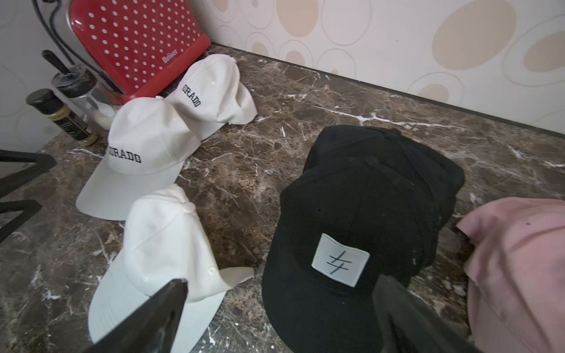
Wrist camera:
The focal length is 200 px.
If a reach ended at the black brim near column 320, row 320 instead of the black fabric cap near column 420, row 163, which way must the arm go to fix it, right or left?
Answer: right
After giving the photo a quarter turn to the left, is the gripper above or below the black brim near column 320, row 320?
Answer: below
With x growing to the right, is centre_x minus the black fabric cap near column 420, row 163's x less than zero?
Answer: yes
